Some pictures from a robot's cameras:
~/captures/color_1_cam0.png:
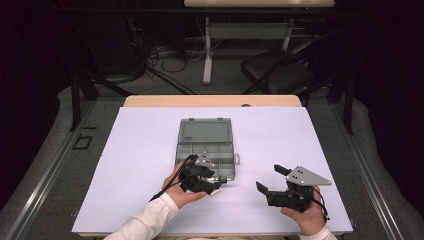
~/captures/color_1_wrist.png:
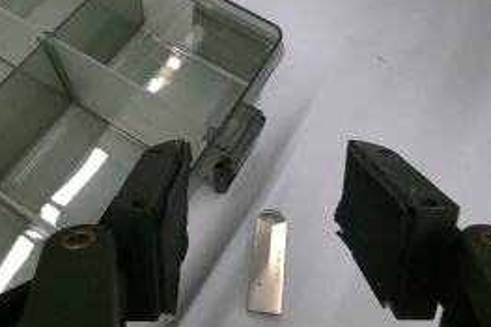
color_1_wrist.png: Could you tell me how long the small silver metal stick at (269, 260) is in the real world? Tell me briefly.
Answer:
I'd guess 1.5 in.
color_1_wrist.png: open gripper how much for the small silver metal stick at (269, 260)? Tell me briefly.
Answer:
I'd put it at 0.5 in.
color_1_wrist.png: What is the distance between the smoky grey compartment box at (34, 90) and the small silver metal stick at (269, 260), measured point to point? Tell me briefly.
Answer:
Around 4.1 in.
